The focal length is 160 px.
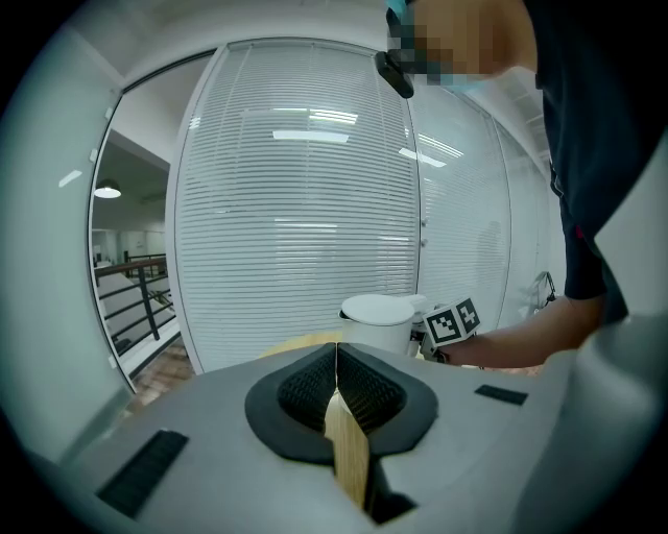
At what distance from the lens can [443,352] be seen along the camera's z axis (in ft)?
0.78

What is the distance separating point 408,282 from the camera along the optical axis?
74.7 centimetres

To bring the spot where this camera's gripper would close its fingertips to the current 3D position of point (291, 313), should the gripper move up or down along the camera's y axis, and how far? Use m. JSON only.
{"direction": "down", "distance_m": 0.148}

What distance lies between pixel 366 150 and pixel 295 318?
822mm

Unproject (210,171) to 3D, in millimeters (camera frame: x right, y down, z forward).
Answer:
(-515, -391, 489)

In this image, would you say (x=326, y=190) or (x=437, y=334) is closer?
(x=437, y=334)

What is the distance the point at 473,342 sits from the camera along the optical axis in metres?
0.21

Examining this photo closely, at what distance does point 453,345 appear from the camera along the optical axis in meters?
0.23

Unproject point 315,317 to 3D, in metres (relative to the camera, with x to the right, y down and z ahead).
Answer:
(-0.085, 0.226, 0.664)

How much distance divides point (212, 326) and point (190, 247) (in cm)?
35.2

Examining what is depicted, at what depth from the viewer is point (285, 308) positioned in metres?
0.63

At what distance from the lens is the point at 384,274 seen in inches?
28.11

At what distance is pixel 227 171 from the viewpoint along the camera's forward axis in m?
0.51

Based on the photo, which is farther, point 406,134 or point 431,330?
point 406,134

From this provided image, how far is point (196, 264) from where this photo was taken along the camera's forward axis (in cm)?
52.3

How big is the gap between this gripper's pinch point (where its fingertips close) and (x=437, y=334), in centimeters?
21.5

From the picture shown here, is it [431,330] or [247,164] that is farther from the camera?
[247,164]

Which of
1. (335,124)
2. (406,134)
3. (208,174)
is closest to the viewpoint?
(208,174)

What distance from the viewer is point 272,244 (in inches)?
23.30

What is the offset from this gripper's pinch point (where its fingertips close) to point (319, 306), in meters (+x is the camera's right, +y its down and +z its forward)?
(-0.074, 0.120, 0.553)

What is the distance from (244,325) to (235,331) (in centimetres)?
5.4

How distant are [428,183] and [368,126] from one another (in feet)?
1.36

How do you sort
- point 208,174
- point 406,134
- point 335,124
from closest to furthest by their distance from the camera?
1. point 208,174
2. point 335,124
3. point 406,134

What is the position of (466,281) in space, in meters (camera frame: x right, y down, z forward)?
(0.838, 0.097, 0.838)

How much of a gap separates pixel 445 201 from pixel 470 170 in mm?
398

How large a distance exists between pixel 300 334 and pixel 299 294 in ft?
0.61

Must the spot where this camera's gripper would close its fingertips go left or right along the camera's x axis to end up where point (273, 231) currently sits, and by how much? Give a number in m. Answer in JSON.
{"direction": "left", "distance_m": 0.248}
